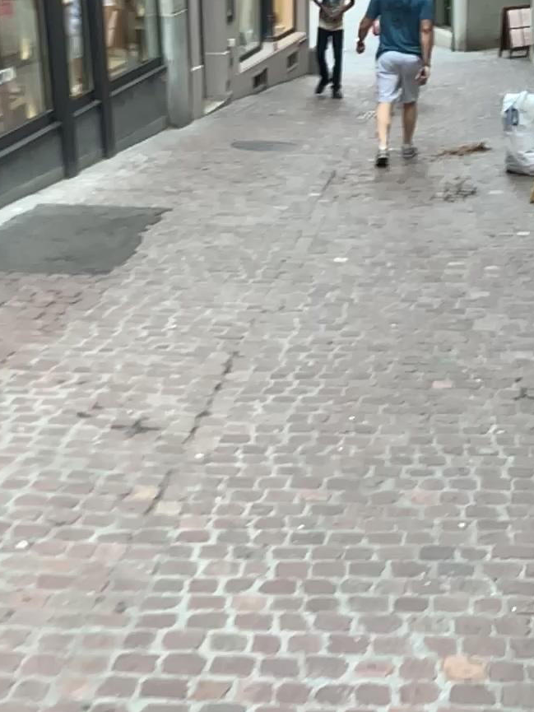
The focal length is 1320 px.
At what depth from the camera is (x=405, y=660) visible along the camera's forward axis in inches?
120

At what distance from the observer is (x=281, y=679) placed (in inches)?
118

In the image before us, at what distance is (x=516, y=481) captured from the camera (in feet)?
13.4

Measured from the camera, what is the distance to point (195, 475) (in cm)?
427

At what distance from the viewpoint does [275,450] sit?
4456 mm

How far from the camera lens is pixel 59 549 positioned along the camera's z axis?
3.74m

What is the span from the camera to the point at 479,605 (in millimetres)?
3308

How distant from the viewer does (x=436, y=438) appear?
4493 millimetres
